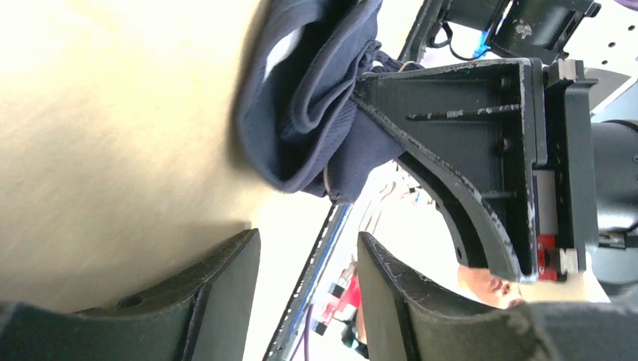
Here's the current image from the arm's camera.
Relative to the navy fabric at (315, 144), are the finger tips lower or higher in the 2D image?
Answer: Lower.
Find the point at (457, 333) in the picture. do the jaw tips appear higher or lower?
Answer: Higher.
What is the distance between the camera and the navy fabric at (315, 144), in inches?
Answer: ~5.3 inches.
